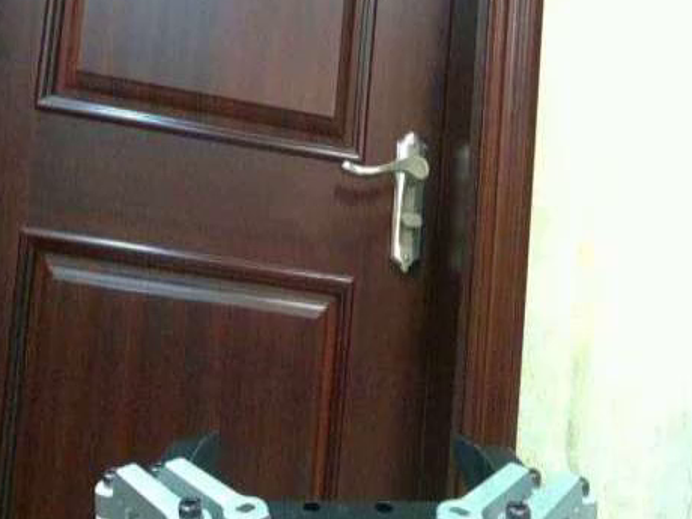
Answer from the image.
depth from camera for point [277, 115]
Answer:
~0.683 m
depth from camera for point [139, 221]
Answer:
~0.643 m
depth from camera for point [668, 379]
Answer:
~0.635 m
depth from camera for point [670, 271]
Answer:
~0.648 m
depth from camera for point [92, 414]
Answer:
~0.620 m
